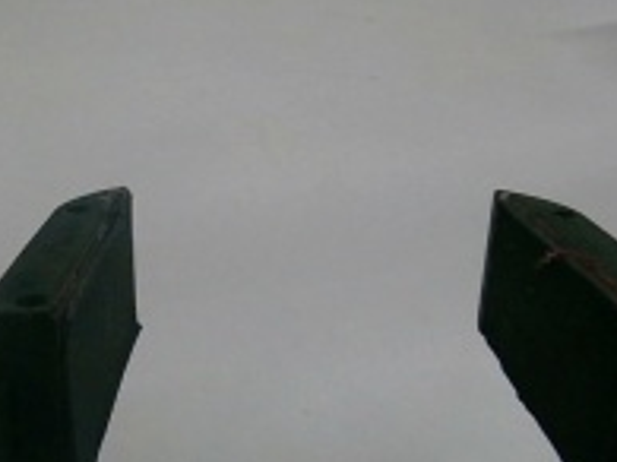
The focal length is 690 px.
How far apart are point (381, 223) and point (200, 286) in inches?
3.02

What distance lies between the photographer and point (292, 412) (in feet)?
0.653

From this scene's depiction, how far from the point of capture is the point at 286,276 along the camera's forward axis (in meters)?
0.239

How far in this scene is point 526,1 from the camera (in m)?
0.452

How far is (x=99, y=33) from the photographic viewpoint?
1.152 feet

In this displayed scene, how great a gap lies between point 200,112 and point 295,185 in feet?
0.209

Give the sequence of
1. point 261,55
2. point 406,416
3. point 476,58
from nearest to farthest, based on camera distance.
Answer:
point 406,416 < point 261,55 < point 476,58

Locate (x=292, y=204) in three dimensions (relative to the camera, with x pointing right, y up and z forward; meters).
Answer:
(-0.007, 0.011, 0.268)

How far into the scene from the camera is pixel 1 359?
2.60 inches

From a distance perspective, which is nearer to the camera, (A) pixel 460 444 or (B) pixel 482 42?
(A) pixel 460 444

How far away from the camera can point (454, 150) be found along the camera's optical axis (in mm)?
312

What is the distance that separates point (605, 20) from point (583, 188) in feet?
0.636

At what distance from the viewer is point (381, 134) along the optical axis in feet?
1.026

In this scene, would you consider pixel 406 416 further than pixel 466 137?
No

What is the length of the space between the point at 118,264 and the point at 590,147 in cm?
29.1

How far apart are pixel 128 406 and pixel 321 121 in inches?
6.57

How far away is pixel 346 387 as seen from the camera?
0.684 feet

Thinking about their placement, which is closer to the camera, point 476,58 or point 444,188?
point 444,188

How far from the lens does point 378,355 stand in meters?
0.219

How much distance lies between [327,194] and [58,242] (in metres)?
0.201

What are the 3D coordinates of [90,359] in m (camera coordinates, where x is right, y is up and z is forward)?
(-0.024, -0.014, 0.075)

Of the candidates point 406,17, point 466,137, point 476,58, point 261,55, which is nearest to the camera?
point 466,137

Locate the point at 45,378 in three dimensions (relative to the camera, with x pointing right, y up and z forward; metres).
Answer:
(-0.026, -0.015, 0.067)
